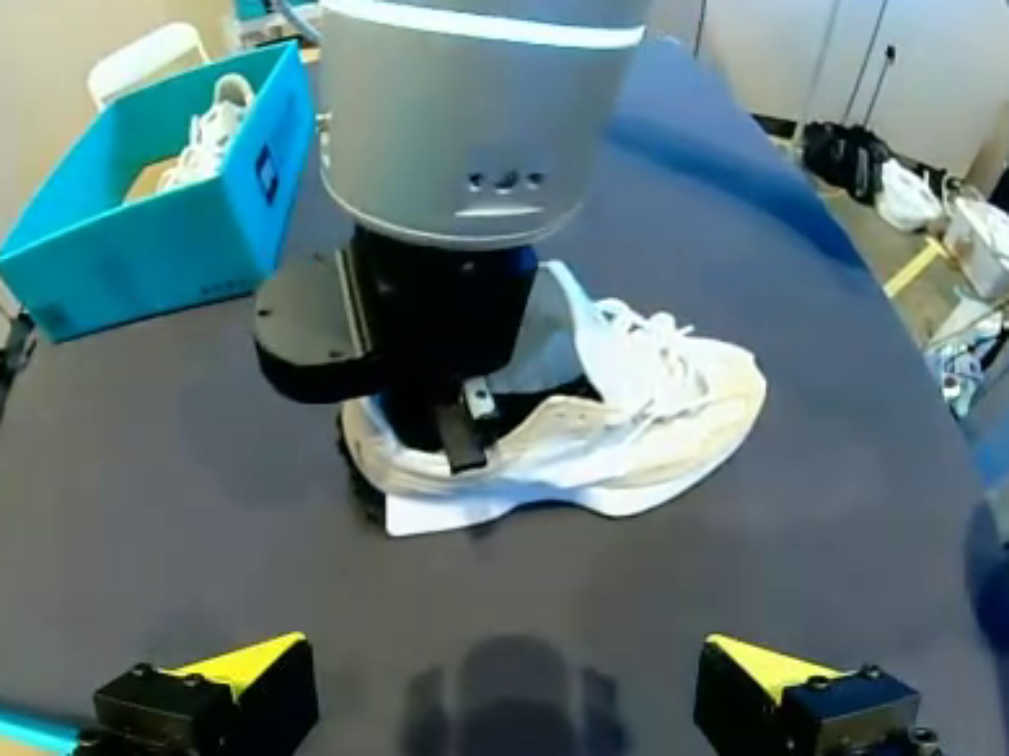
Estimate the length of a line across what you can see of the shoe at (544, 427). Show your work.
True size ≈ 23.3 cm
Opposite edges: (394, 534), (687, 326)
Size in pixels = √((687 − 394)² + (534 − 326)²) = 359 px
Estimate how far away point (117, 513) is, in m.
0.366
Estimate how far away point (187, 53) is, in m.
1.328
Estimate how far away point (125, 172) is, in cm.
59.0
